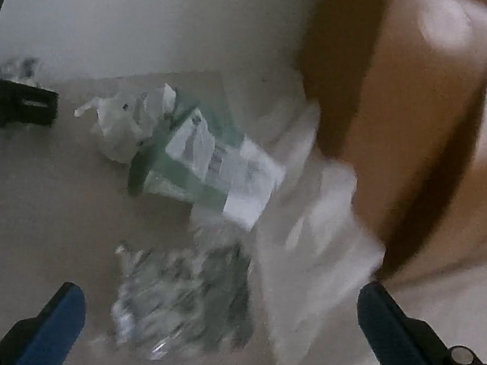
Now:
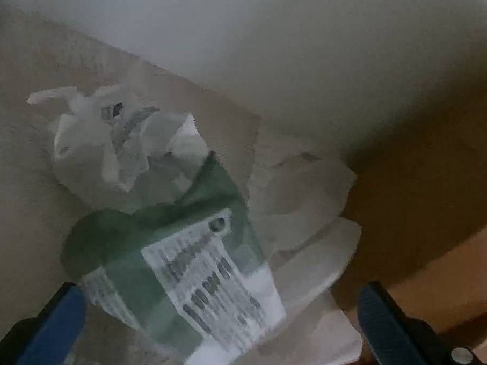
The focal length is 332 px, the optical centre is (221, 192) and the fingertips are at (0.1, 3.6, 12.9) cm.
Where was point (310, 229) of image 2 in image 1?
[284, 120]
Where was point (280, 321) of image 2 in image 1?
[284, 176]
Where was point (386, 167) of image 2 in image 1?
[315, 56]
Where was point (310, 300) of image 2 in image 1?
[304, 160]
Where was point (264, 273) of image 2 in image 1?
[250, 143]
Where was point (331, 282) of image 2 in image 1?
[312, 141]
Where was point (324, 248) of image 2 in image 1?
[298, 126]
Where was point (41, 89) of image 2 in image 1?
[80, 106]
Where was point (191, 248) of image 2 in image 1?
[189, 138]
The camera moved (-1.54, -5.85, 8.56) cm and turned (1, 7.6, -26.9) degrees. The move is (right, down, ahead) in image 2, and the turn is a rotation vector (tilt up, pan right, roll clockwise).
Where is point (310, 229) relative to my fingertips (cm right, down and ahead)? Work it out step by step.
In image 1: (284, 120)
Lens distortion: small
Without the rotation = (284, 120) rotated by (-1, -7.6, 26.9) degrees = (264, 153)
Disparity in y = 153 − 229 = -76 px
Pixels from centre = 153 − 192 = -39 px
Depth = (focal length × move down − pixels from centre × move ahead) / disparity = (332 × (-5.85) − (-39) × 8.56) / (-76) = (-1942.2 − (-333.84)) / (-76) = -1608.36 / (-76) = 21.2 cm
Right of the camera ≈ 5.8 cm
Down from the camera ≈ 2.5 cm
Offset = (right, down, depth) − fingertips = (5.8, 2.5, 21.2) − (0.1, 3.6, 12.9) = (5.7, -1.1, 8.3) cm
Would the fingertips close on that exact spot? no
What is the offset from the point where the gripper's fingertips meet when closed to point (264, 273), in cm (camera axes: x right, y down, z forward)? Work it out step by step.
In image 1: (250, 143)
Lens distortion: small
Without the rotation = (250, 143) rotated by (-1, -7.6, 26.9) degrees = (225, 157)
Disparity in y = 157 − 273 = -116 px
Pixels from centre = 157 − 192 = -35 px
Depth = (focal length × move down − pixels from centre × move ahead) / disparity = (332 × (-5.85) − (-35) × 8.56) / (-116) = (-1942.2 − (-299.6)) / (-116) = -1642.6 / (-116) = 14.2 cm
Right of the camera ≈ 1.9 cm
Down from the camera ≈ 3.6 cm
Offset = (right, down, depth) − fingertips = (1.9, 3.6, 14.2) − (0.1, 3.6, 12.9) = (1.8, 0.0, 1.3) cm
Would the fingertips close on that exact spot? maybe
